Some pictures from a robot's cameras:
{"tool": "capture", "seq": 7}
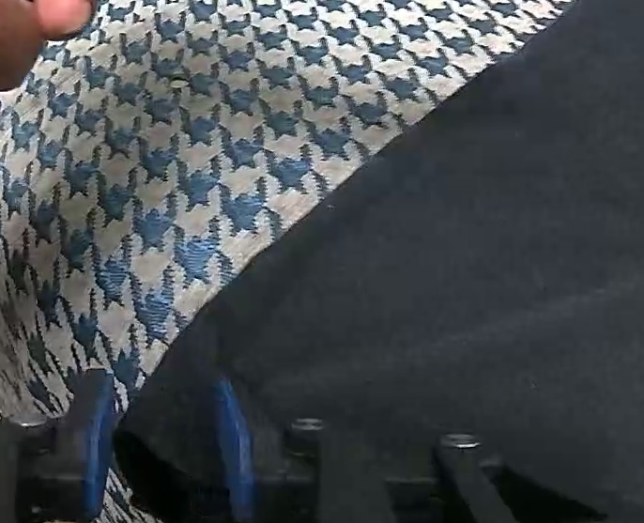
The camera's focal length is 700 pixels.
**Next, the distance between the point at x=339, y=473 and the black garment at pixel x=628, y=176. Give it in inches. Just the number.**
6.4

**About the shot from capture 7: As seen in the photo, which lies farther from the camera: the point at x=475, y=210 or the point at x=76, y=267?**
point at x=76, y=267

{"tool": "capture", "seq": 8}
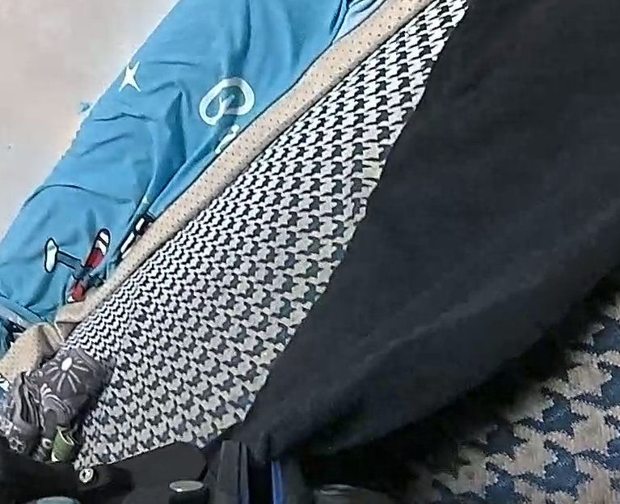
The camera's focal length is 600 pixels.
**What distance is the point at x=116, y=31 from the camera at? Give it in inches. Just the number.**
29.2

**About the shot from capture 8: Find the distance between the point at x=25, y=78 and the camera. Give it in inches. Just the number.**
31.5

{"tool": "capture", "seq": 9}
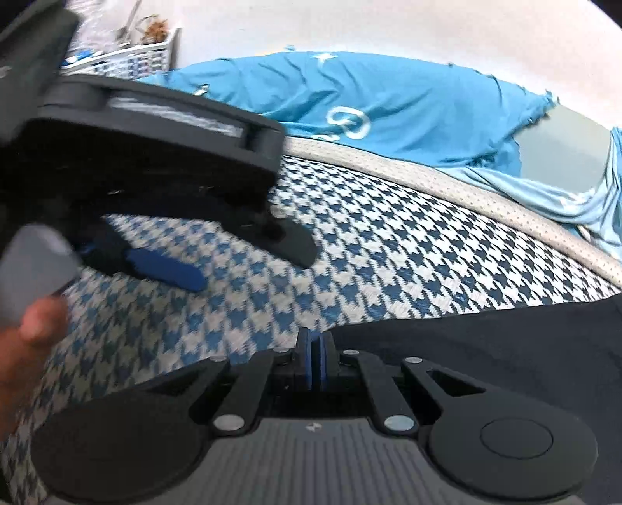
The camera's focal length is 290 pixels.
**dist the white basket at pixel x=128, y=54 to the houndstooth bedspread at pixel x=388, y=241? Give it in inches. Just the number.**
36.2

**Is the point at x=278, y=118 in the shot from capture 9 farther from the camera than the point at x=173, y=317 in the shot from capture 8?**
No.

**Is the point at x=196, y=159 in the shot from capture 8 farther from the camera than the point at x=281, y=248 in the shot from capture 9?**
Yes.

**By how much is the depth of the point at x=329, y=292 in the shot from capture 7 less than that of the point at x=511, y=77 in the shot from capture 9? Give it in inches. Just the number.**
3.6

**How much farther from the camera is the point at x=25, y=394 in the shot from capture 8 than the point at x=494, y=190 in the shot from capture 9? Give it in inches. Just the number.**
13.7

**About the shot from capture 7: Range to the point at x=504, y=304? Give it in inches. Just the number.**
7.2

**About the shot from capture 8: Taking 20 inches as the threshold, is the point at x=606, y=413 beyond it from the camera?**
No.

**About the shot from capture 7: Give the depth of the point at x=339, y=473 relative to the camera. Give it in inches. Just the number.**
3.5

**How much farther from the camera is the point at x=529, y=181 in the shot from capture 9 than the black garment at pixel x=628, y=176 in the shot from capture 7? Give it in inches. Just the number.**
2.6

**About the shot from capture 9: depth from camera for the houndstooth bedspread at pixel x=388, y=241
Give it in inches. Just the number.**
10.0

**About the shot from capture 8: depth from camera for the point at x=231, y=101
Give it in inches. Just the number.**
26.4

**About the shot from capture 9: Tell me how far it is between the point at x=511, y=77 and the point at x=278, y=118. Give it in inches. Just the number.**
15.8

